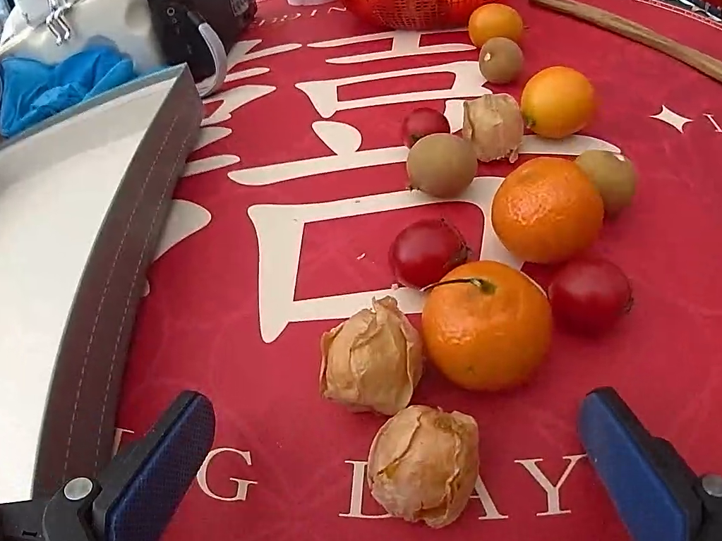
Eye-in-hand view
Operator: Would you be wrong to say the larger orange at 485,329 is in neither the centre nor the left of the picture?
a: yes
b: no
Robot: b
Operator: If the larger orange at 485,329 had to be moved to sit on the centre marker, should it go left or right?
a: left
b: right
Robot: a
